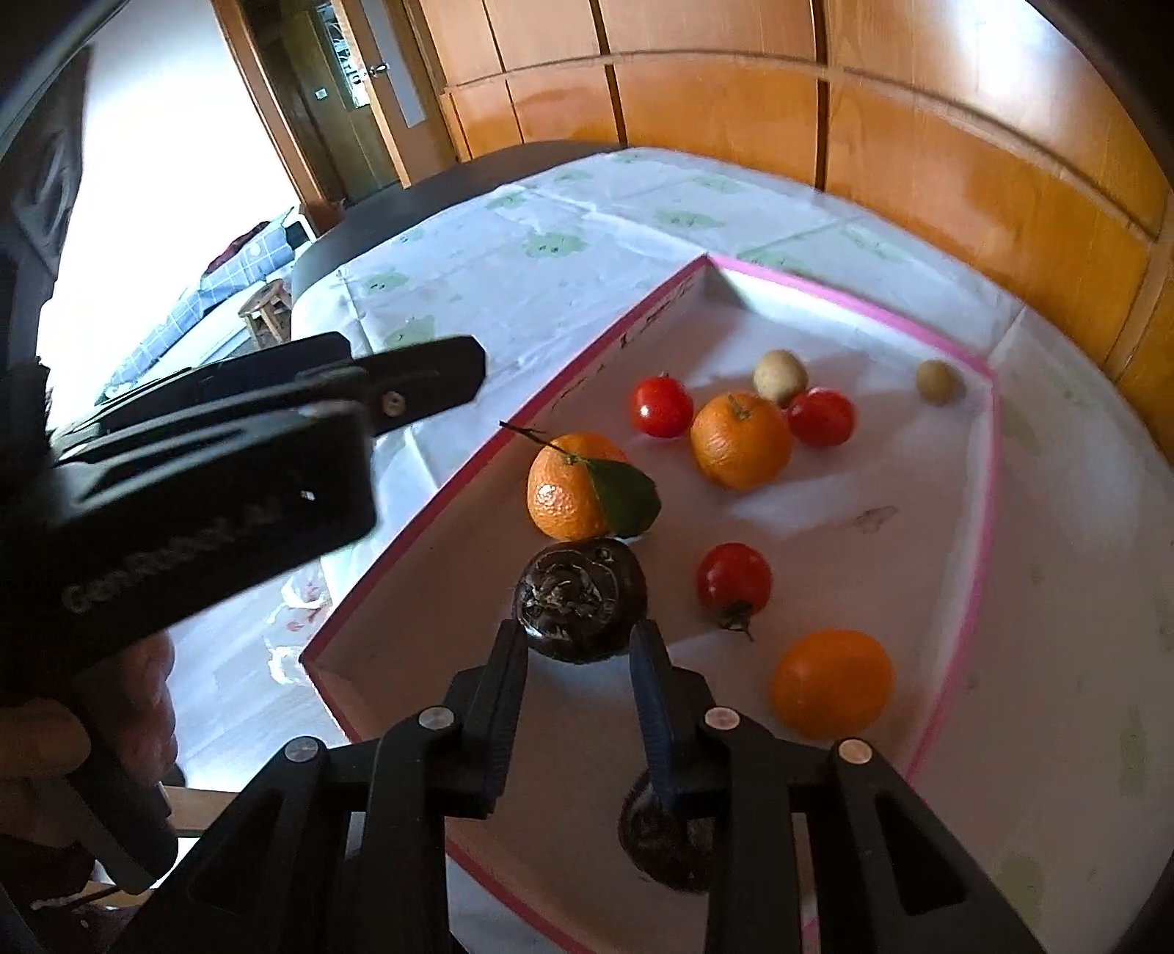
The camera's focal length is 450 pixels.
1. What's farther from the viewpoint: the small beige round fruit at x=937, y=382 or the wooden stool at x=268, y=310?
The wooden stool, I'd say.
